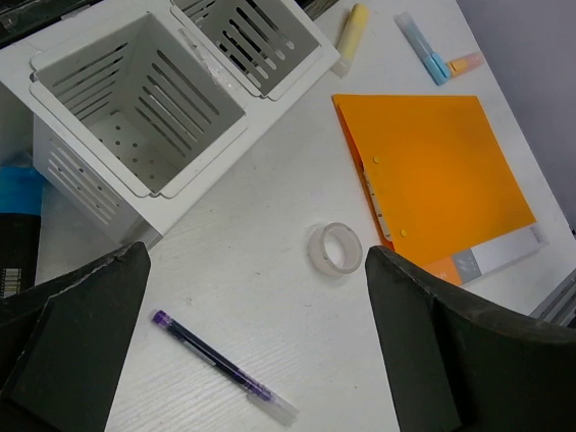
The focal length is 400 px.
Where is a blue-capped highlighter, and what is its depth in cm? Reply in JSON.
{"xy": [438, 69], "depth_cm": 57.1}
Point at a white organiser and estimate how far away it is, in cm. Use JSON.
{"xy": [136, 98], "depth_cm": 27.6}
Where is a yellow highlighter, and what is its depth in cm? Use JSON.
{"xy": [357, 20], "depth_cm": 50.0}
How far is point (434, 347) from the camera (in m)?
0.087
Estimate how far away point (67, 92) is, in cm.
21.1
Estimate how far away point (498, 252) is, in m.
0.512
